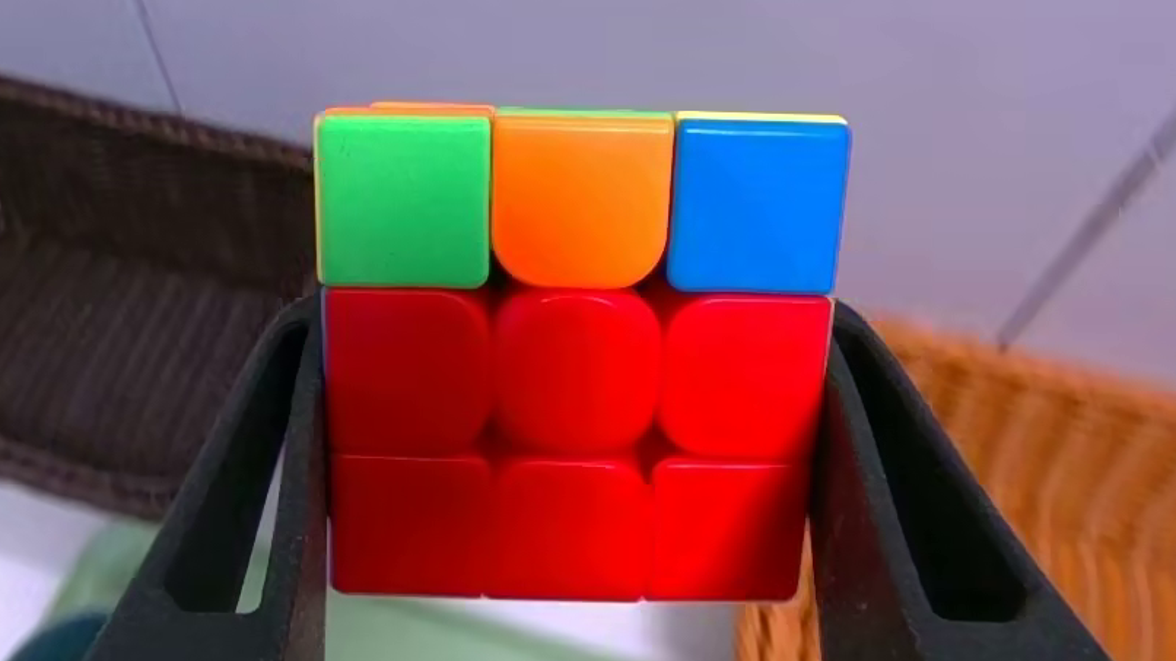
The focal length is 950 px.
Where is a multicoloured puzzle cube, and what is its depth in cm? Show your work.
Pixel: (575, 415)
Edge pixels: (325, 346), (825, 361)
Apparent span = sqrt((825 - 325)**2 + (361 - 346)**2) = 500 px
Physical span ~ 6.0 cm
Distance = focal length * physical span / apparent span = 950 * 6.0 / 500 = 11.4 cm
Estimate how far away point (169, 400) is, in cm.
50.1
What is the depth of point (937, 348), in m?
0.417
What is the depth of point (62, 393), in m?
0.502
